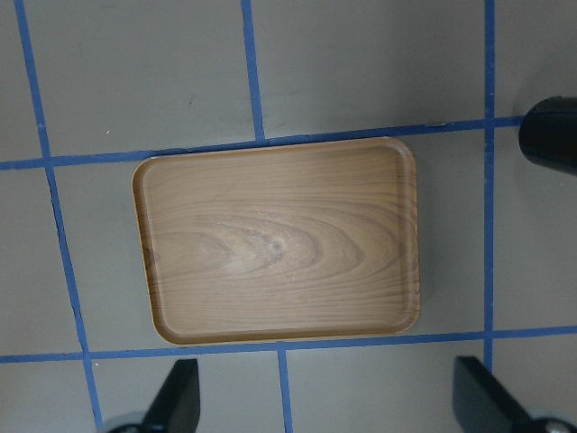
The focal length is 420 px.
> Looking at the image, is the tray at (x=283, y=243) situated on the gripper's left or right?
Left
> In the direction the gripper is pointing, how far off is the tray?
About 31.2 centimetres
